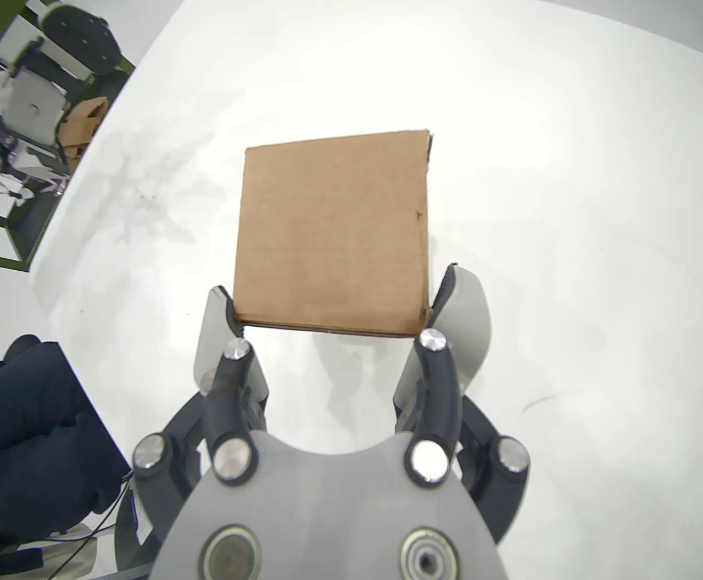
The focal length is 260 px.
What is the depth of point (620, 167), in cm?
16.4
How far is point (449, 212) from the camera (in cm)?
19.9
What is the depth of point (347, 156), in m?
0.106
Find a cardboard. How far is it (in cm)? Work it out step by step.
Pixel: (333, 242)
Edges: (331, 331), (332, 138)
Apparent size = sqrt((332 - 331)^2 + (331 - 138)^2) = 193 px
Physical size: about 7.9 cm
Depth = focal length * physical size / apparent size = 260 * 7.9 / 193 = 10.6 cm
